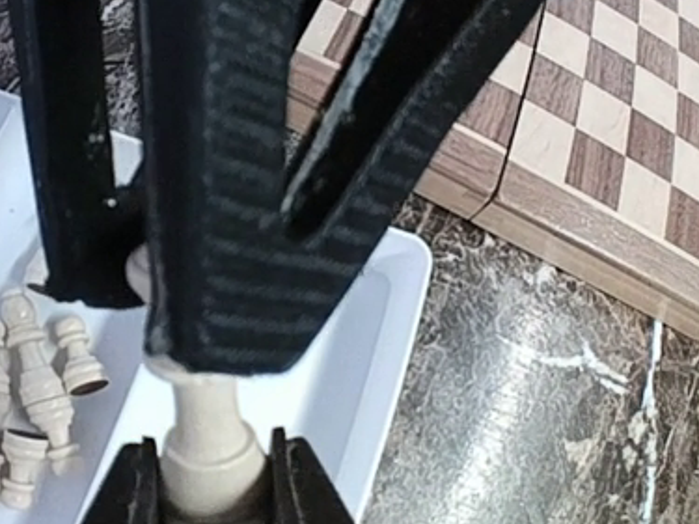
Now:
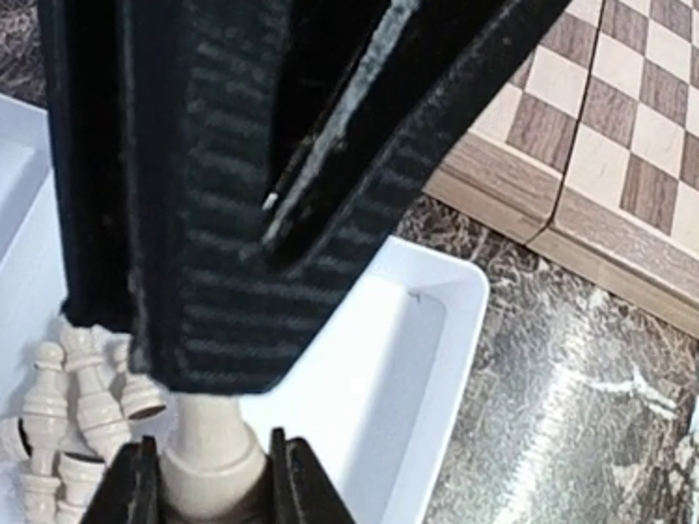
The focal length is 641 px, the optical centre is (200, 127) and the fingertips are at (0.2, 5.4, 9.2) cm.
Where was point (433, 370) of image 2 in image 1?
[377, 345]
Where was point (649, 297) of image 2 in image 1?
[597, 272]
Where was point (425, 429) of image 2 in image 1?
[371, 405]
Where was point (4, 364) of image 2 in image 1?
out of view
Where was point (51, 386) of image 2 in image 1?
out of view
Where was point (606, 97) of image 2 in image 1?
[551, 75]
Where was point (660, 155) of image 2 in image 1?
[606, 132]
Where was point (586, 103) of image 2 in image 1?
[530, 80]
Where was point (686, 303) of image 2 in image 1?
[635, 277]
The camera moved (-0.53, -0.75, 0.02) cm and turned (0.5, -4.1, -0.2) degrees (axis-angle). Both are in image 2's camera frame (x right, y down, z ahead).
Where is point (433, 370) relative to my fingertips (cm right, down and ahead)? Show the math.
Match in image 1: (377, 345)
Lens distortion: too large to triangulate
Depth ≈ 22.0 cm
Right of the camera ≈ 8.8 cm
Down from the camera ≈ 9.2 cm
Offset = (right, down, depth) − fingertips = (8.8, 9.2, 22.0) − (0.2, 5.4, 9.2) = (8.6, 3.8, 12.8) cm
If I closed now, would that point be between the fingertips? no
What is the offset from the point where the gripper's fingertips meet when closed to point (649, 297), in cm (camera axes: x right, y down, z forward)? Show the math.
Match in image 1: (597, 272)
Lens distortion: too large to triangulate
Depth ≈ 22.1 cm
Right of the camera ≈ 19.2 cm
Down from the camera ≈ 7.3 cm
Offset = (right, down, depth) − fingertips = (19.2, 7.3, 22.1) − (0.2, 5.4, 9.2) = (19.0, 1.9, 12.9) cm
If I closed now, would that point be between the fingertips? no
